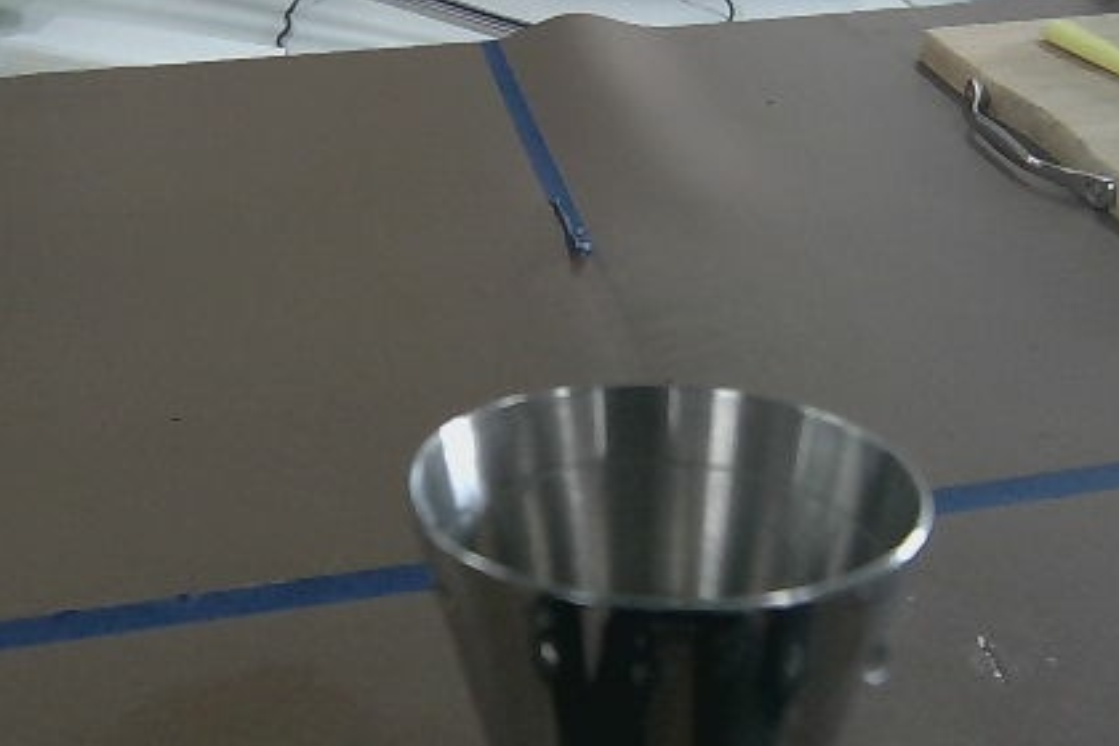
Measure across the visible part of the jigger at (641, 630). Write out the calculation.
Real span ~ 6.3 cm
Edges: (451, 630), (880, 630)
Span in the image = 880 - 451 = 429 px
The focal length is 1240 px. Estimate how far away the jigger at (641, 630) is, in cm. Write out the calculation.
Depth = focal length * real span / span in the image = 1240 * 6.3 / 429 = 18.2 cm
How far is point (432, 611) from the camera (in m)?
0.309
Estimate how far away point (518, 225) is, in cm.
48.8
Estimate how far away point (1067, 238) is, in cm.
47.3
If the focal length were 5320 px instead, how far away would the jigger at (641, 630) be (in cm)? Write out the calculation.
Depth = focal length * real span / span in the image = 5320 * 6.3 / 429 = 78.1 cm
